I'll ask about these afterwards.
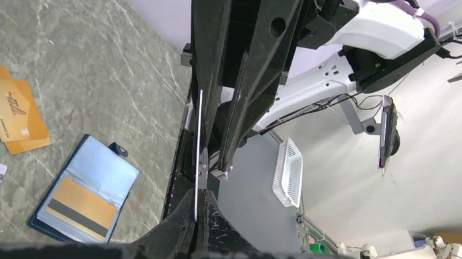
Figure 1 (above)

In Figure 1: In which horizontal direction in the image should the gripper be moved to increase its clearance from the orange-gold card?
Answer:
Right.
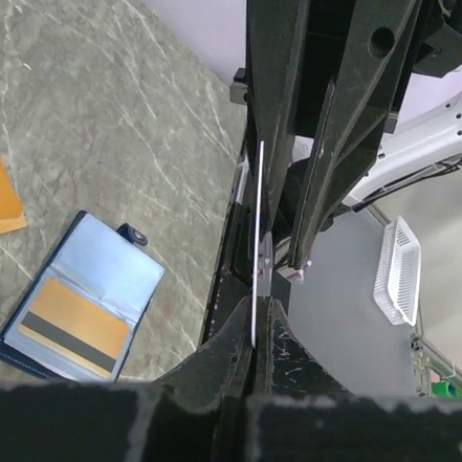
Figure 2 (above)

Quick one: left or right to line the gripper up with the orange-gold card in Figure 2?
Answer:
Left.
